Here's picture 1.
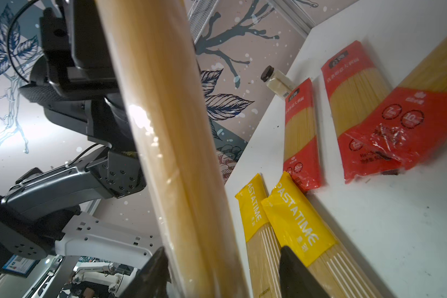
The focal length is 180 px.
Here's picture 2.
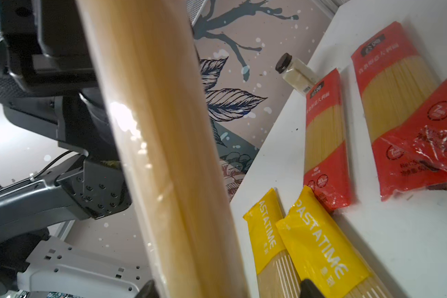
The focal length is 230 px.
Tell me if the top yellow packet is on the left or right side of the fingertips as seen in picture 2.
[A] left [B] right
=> [B] right
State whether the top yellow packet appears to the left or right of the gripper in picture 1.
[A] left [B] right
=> [B] right
